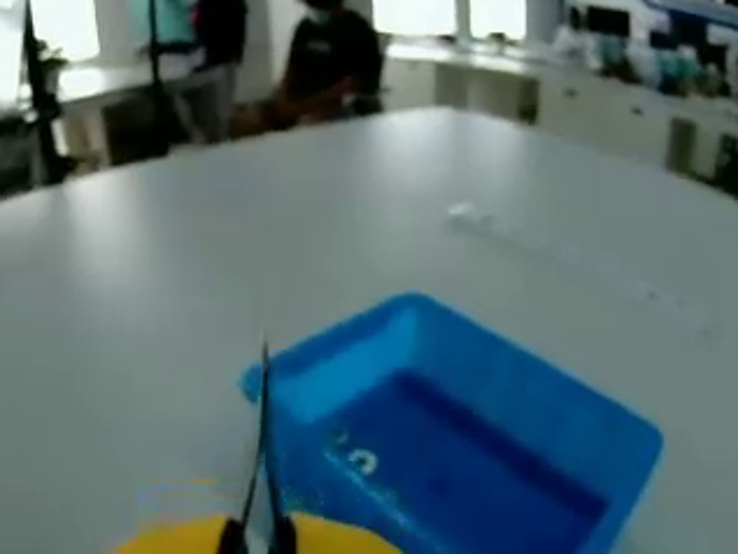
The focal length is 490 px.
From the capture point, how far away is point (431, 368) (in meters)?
0.29

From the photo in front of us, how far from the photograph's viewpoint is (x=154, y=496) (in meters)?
0.21

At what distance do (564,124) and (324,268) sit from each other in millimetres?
2449

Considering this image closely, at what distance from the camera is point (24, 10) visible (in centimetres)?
55.7

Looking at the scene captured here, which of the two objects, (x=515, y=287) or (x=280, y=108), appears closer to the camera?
(x=515, y=287)

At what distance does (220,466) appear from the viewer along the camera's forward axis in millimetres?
234

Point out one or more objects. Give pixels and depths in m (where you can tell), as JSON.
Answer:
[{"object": "tweezers", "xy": [264, 438]}, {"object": "container", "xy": [462, 457], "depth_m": 0.251}]

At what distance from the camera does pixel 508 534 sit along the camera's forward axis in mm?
209

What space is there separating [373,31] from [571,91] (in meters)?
1.09

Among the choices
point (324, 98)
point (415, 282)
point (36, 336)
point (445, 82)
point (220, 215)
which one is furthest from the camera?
point (445, 82)

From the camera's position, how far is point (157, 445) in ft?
0.78

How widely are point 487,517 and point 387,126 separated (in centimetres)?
81.3

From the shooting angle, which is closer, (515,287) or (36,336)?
(36,336)

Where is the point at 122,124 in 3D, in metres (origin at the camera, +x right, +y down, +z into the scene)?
(-1.326, -0.855, 2.373)

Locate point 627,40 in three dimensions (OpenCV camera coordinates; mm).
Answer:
(2716, -2256, 4039)

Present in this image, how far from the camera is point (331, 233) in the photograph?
49.0 cm

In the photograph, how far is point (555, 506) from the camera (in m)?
0.22

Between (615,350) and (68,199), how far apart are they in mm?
653
